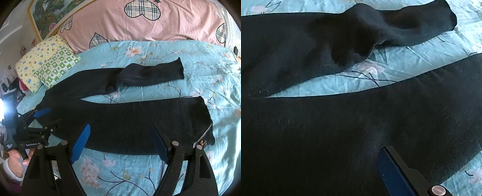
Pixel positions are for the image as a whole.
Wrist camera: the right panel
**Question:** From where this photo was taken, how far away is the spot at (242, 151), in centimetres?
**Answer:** around 15.0 centimetres

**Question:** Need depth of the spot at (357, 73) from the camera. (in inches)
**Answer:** around 10.1 inches

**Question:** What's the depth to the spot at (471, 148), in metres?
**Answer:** around 0.188 metres

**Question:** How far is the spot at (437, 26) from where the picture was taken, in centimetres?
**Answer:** around 31.6 centimetres

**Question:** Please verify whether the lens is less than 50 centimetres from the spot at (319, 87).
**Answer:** yes

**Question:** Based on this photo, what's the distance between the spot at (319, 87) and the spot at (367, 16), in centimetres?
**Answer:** around 13.8 centimetres

